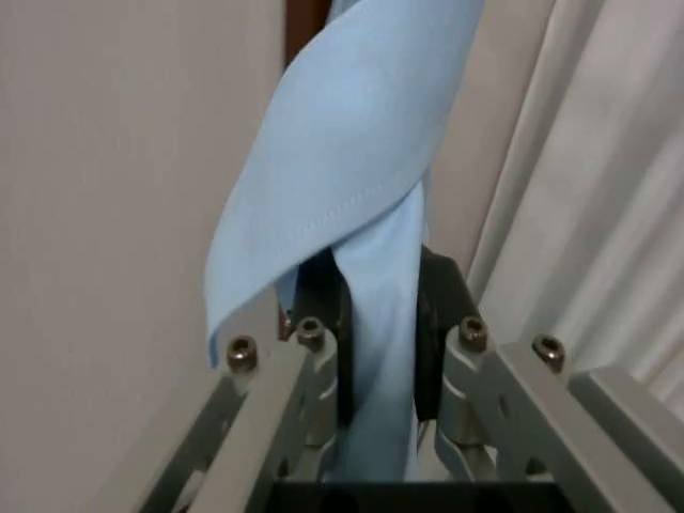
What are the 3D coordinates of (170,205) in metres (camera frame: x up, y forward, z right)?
(0.035, 0.317, -0.155)

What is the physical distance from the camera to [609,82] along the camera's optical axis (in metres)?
0.40

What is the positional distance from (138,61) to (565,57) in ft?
1.56

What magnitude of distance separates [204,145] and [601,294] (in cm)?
49.1

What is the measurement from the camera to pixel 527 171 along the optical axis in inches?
19.66

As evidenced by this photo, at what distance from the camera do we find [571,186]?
451 mm

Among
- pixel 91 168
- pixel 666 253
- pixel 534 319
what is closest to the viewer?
pixel 91 168

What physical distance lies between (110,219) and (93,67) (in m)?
0.09

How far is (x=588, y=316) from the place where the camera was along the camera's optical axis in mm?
461

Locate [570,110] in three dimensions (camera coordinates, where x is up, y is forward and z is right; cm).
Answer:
(13.9, 43.6, 29.3)

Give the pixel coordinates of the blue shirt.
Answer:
[354,138]

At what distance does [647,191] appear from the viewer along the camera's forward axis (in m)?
0.39

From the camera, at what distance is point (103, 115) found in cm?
26.6

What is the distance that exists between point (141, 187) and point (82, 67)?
7.7cm

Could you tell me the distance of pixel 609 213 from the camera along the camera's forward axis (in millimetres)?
420

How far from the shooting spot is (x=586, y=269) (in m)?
0.45

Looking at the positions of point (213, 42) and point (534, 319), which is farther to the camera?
point (534, 319)
